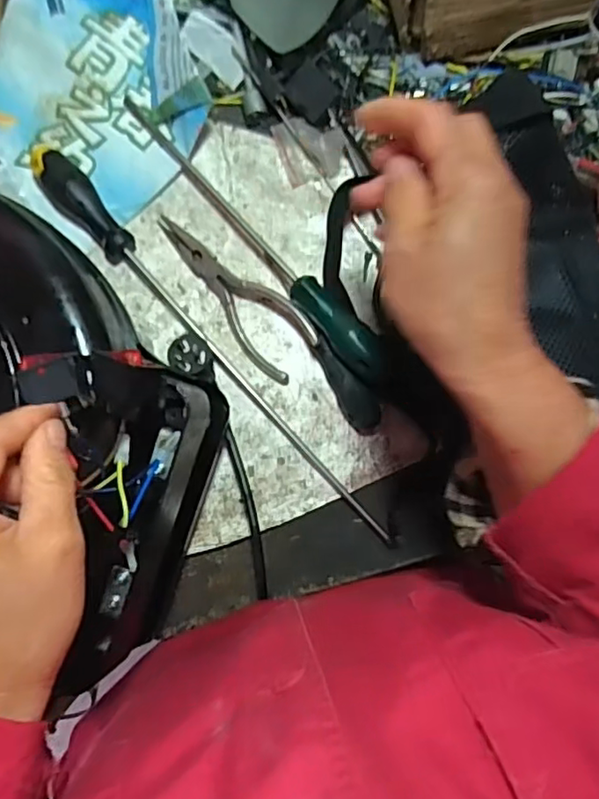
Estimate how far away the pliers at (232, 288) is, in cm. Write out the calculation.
Edge pixels: (164, 216), (367, 436)
True span across the line of sight ~ 22.5 cm
Span in the image = sqrt((367 - 164)**2 + (436 - 216)**2) = 299 px
Focal length ~ 600 px
Depth = focal length * true span / span in the image = 600 * 22.5 / 299 = 45.2 cm
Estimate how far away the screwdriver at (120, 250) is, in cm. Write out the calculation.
Edge pixels: (31, 171), (395, 540)
True span across the line of sight ~ 38.7 cm
Span in the image = sqrt((395 - 31)**2 + (540 - 171)**2) = 518 px
Depth = focal length * true span / span in the image = 600 * 38.7 / 518 = 44.8 cm
